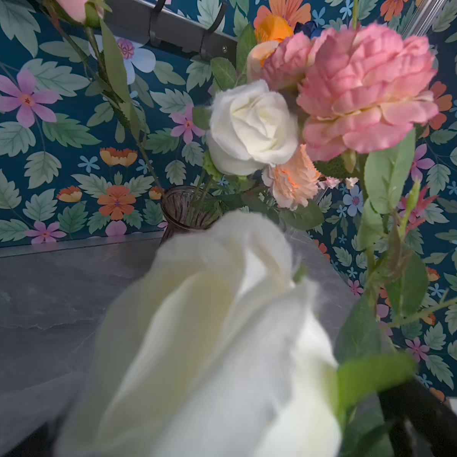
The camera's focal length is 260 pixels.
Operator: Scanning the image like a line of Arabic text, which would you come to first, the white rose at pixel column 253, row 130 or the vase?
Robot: The white rose.
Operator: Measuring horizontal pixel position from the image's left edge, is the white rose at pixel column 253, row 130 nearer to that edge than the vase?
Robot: No.
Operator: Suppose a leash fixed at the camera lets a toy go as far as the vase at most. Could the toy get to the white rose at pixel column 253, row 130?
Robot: Yes.
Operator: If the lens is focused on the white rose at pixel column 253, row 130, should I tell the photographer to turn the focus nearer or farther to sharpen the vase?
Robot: Farther.
